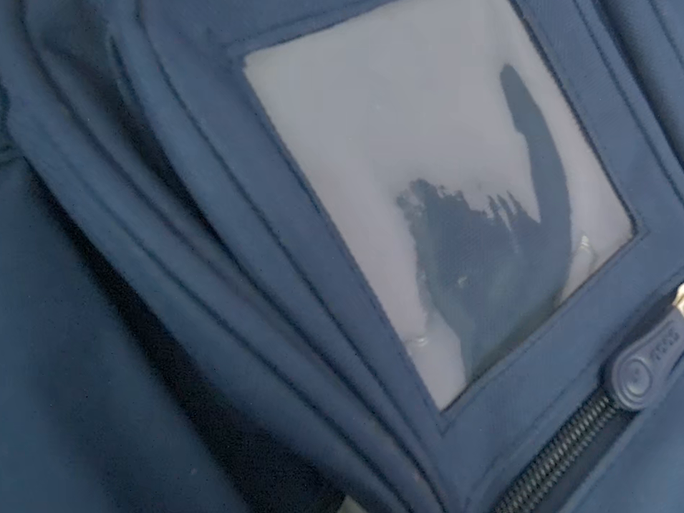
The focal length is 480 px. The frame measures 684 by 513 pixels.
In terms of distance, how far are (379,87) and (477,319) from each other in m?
0.052

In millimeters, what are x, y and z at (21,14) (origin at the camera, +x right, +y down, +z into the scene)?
(-54, -40, 95)

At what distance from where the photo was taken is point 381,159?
10.1 cm

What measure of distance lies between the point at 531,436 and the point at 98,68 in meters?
0.107

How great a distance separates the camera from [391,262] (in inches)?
3.89

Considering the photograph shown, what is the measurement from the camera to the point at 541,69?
11.3cm

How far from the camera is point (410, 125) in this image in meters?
0.104

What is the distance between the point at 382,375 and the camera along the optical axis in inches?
3.61

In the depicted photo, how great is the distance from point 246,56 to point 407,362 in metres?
0.064

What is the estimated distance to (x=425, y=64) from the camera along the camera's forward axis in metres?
0.106

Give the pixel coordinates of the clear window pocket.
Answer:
(435,180)

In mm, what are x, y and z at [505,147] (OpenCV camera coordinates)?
(39, -24, 108)

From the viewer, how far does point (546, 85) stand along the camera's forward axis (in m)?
0.113

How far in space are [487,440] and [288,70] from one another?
81 millimetres

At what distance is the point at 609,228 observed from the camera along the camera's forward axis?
11.1cm

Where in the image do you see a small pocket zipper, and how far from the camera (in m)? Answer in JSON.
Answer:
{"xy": [568, 445], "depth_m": 0.099}

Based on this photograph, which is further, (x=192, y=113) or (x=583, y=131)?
(x=583, y=131)
